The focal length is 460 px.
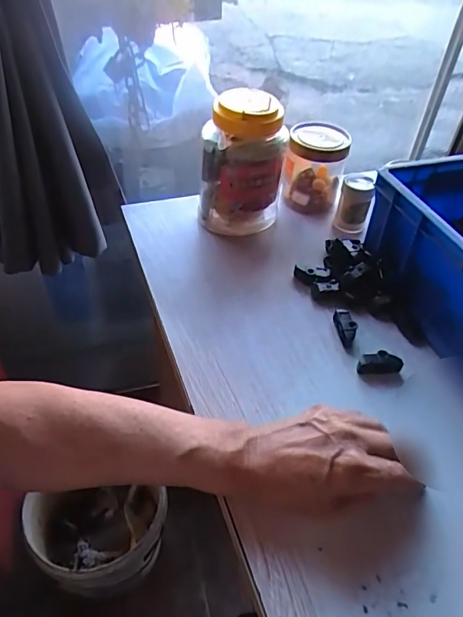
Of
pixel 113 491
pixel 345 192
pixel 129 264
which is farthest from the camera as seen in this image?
pixel 129 264

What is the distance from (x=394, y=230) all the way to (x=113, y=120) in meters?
0.728

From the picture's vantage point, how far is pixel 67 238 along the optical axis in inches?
27.22

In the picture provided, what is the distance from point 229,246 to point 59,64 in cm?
29.8

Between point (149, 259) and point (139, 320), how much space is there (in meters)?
0.793

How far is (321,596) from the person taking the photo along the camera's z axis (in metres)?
0.345

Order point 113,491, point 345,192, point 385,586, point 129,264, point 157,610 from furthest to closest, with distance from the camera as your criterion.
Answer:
point 129,264
point 113,491
point 157,610
point 345,192
point 385,586

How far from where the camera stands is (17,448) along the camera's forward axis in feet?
1.128

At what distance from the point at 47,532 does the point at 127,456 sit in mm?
809

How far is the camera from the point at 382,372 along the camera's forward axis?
48.6 centimetres

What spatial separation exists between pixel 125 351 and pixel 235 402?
1.029 meters

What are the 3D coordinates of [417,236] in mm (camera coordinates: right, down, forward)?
(205, -79, 508)

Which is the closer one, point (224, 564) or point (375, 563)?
point (375, 563)

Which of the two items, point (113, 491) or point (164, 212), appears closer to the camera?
point (164, 212)

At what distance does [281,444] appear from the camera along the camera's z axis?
372 mm

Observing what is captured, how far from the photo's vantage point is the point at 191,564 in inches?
40.69

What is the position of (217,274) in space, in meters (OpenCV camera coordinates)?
(-0.019, -0.043, 0.594)

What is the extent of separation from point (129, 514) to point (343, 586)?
0.776m

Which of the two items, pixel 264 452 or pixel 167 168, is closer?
pixel 264 452

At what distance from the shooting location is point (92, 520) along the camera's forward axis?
1018 mm

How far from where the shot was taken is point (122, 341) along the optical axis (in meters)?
1.417

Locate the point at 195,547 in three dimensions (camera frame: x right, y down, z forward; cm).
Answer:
(-8.2, 54.7, 105.3)

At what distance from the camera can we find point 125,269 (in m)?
1.258
